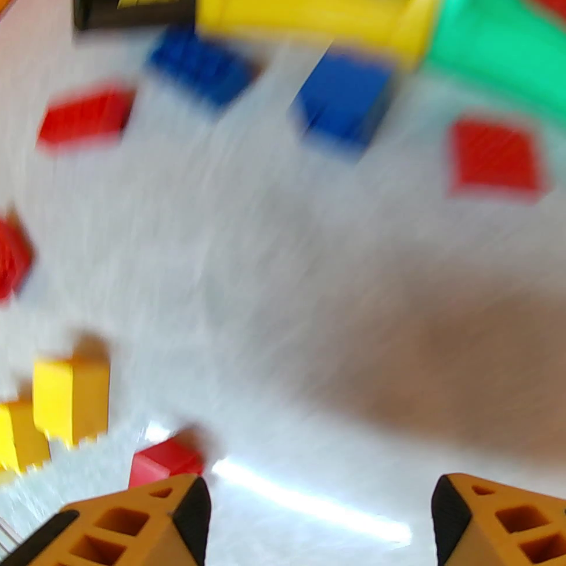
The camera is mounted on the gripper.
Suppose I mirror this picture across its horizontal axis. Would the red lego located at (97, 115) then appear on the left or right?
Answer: left
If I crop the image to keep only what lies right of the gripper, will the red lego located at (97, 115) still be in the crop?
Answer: no
